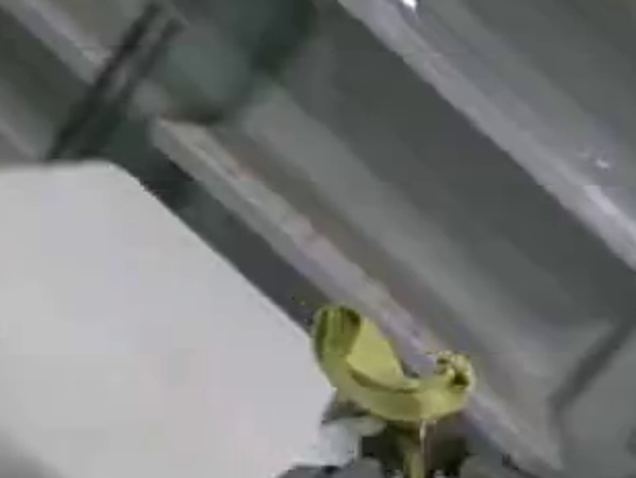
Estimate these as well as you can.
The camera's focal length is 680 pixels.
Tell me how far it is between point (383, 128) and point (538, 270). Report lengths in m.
0.4
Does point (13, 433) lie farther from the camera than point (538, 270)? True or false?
false
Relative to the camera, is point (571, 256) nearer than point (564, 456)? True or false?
false
